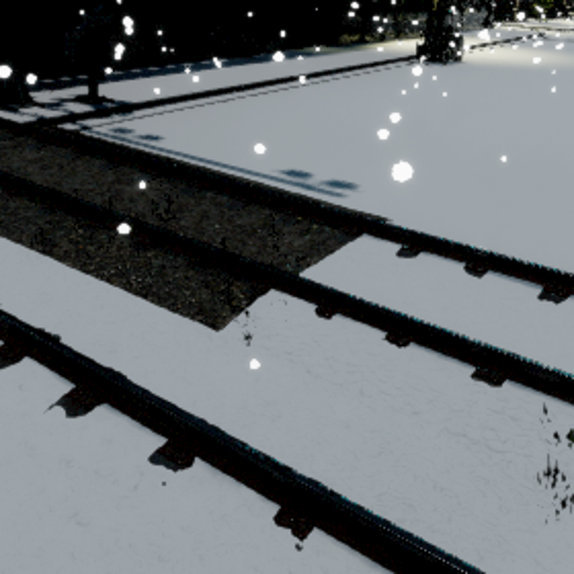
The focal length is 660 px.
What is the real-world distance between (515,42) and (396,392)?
136ft

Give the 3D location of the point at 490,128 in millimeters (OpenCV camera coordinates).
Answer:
(4727, -3853, 15967)

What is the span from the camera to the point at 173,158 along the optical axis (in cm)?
1112

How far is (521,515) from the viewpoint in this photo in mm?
4523

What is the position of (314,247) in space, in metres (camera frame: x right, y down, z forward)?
(0.29, -0.53, 8.05)

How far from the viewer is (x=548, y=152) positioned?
14.1 m

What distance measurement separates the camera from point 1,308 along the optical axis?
5.71 meters

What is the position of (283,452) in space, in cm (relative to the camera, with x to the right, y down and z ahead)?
(-6, 101, 464)

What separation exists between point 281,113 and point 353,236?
8.18 metres

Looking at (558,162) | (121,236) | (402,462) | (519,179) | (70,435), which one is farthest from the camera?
(558,162)

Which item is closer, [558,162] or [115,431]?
[115,431]

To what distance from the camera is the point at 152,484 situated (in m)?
4.23

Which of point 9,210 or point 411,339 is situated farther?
point 9,210

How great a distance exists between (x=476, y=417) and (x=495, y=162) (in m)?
8.57

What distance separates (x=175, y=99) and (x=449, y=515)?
1303 centimetres

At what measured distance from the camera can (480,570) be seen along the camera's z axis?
378 cm

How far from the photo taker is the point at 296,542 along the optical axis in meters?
4.02

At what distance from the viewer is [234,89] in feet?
57.3

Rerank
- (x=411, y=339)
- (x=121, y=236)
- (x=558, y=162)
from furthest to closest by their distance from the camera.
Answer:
(x=558, y=162), (x=121, y=236), (x=411, y=339)

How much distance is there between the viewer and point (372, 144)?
44.3ft

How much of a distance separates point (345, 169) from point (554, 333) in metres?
5.64

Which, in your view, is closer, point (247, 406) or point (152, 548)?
point (152, 548)

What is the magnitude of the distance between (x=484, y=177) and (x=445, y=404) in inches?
288
